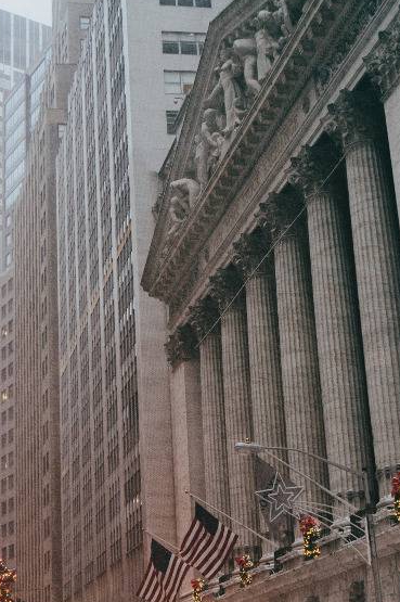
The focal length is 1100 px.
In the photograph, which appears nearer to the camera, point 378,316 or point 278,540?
point 378,316

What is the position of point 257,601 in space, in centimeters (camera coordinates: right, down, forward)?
(266, 1378, 4992)

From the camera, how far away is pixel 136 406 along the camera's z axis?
76.9m

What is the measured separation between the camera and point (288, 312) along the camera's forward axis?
50942 millimetres

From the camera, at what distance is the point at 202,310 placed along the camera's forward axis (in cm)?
6360

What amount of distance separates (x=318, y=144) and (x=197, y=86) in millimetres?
16375

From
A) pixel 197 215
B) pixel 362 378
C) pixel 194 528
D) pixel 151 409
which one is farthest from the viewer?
pixel 151 409

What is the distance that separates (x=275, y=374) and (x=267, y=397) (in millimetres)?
1433

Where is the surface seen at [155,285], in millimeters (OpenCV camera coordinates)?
(-2860, -944, 70634)

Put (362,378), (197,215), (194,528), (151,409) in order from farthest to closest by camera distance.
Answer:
1. (151,409)
2. (197,215)
3. (362,378)
4. (194,528)

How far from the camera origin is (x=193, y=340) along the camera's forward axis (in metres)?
67.1

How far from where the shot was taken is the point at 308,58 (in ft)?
157

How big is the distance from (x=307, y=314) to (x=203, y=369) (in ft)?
49.4

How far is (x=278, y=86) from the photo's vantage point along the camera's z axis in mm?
49969

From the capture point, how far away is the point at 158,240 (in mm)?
68795

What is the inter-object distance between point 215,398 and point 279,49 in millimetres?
21103

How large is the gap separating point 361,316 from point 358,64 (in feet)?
32.6

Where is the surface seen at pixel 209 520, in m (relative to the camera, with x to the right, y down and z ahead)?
(0.36, 7.83, 38.99)

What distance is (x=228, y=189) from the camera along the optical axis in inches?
2296

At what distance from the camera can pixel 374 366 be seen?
4079 cm

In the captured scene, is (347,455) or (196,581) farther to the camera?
(196,581)

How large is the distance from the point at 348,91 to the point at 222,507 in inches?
997
